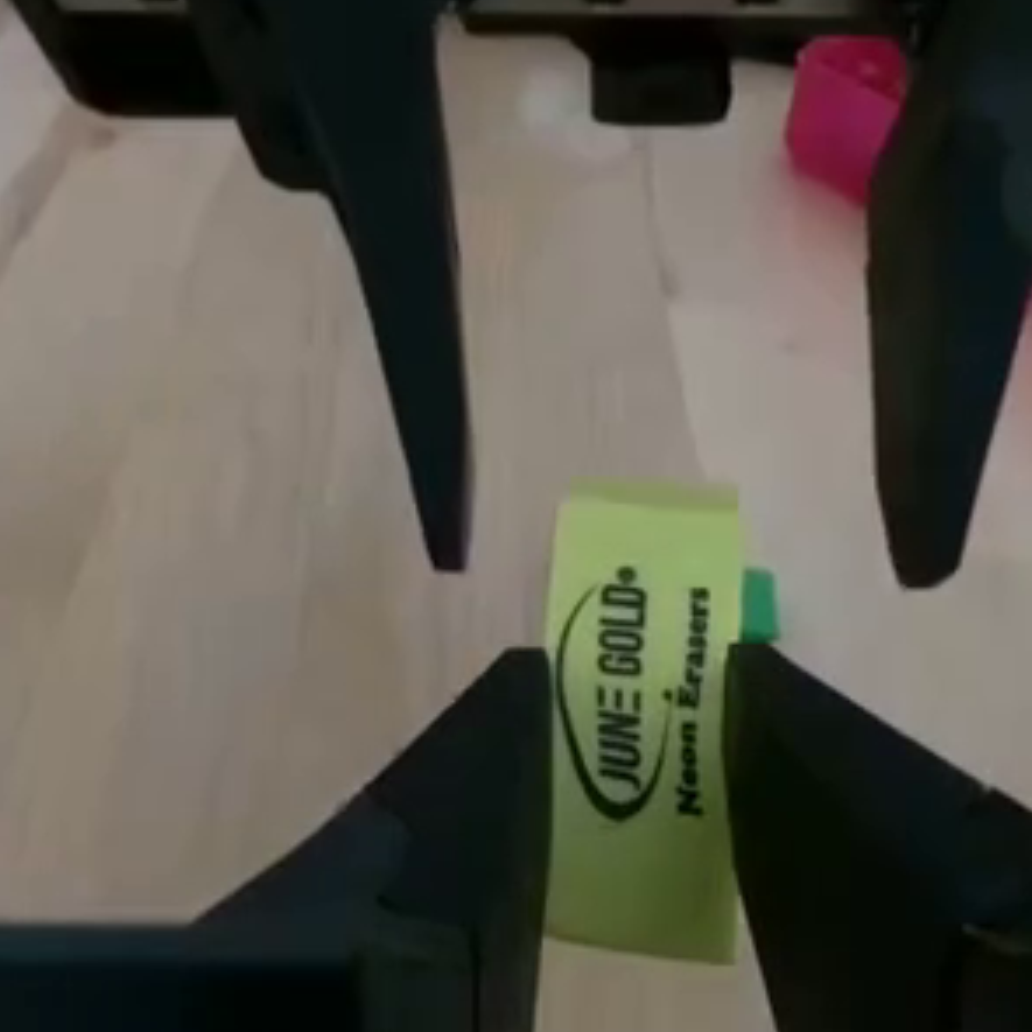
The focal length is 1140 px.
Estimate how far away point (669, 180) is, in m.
0.410
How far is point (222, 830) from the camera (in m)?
0.198
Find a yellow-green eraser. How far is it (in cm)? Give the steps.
Location: (645, 718)
Edge pixels: (635, 954), (647, 486)
Span in the image = √((647 - 635)² + (954 - 486)²) = 468 px
Real span ≈ 4.6 cm
Distance = focal length · real span / span in the image = 1140 · 4.6 / 468 = 11.2 cm
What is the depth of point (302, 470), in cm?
26.8
